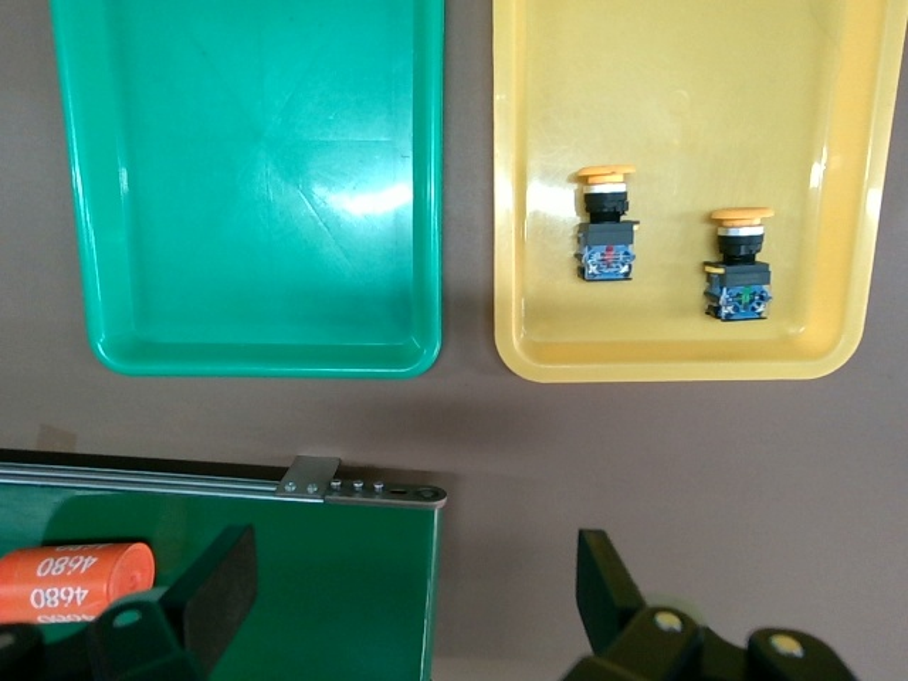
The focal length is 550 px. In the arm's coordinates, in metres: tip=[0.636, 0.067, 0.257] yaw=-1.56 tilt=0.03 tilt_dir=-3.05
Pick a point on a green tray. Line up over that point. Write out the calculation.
Green tray: at (257, 138)
Where the gripper would land: (439, 371)
Offset right in the image ≈ -0.126 m
Offset up in the image ≈ 0.171 m
Image right, in the arm's axes = (cos(yaw), sin(yaw)) = (cos(-1.56), sin(-1.56)) = (0.011, -1.000)
Image up, in the arm's axes = (-sin(yaw), cos(yaw)) = (1.000, 0.011)
Move = offset right · image right + offset up · image up = -0.126 · (0.011, -1.000) + 0.171 · (1.000, 0.011) = (0.170, 0.128) m
Goal = tip + move = (0.636, 0.067) + (0.170, 0.128) = (0.806, 0.195) m
Distance to move = √(0.170² + 0.128²) = 0.213 m
Lined up before the move (within 0.02 m)? 0.213 ≥ 0.02, so no
